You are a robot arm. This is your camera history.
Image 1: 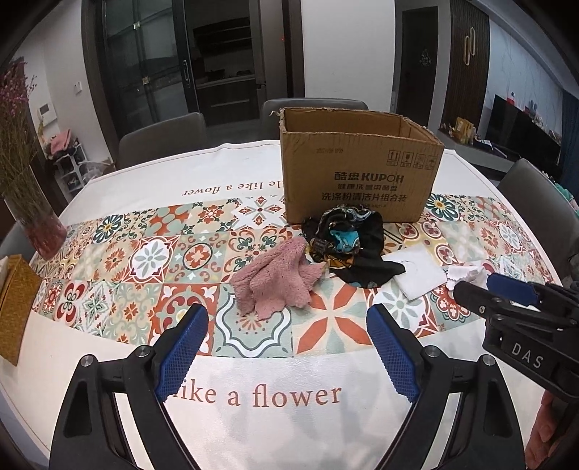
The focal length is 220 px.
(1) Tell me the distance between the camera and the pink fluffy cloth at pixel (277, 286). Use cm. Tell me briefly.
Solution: Roughly 24.6 centimetres.
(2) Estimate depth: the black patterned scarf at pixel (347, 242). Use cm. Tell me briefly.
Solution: The depth is 26.4 centimetres.
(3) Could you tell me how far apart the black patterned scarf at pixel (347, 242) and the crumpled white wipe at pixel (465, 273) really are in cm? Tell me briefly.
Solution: 18.7 centimetres or so.
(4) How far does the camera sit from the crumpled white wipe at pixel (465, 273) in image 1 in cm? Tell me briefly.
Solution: Close to 24.0 centimetres.
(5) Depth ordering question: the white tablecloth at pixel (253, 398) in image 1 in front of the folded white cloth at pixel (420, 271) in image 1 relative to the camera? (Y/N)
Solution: Y.
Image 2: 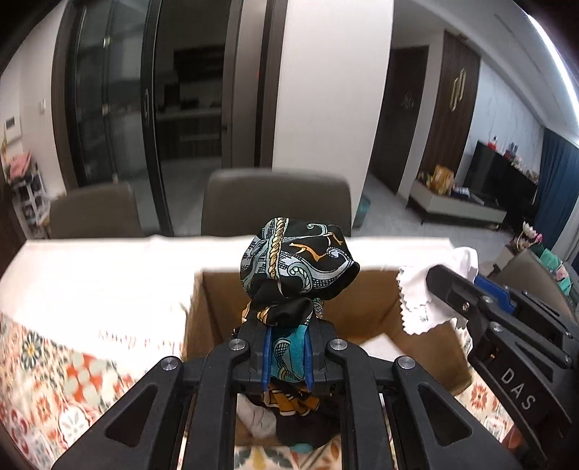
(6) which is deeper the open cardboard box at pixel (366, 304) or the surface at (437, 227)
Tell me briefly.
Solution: My answer is the surface at (437, 227).
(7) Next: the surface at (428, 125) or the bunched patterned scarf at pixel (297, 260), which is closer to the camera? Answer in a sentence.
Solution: The bunched patterned scarf at pixel (297, 260) is the nearer one.
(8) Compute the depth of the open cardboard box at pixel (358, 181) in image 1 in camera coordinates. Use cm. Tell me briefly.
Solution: Its depth is about 28.3 centimetres.
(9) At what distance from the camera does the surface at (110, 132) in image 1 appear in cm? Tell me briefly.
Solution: Around 118.8 centimetres.
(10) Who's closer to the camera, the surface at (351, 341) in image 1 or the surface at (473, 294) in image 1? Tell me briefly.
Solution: The surface at (473, 294) in image 1, I think.
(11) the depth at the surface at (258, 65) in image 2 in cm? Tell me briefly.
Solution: Estimated at 92.2 centimetres.
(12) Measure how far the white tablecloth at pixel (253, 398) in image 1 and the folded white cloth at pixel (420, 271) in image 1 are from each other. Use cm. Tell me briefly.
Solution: About 26.3 centimetres apart.
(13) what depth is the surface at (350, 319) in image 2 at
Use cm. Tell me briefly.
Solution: Close to 26.8 centimetres.
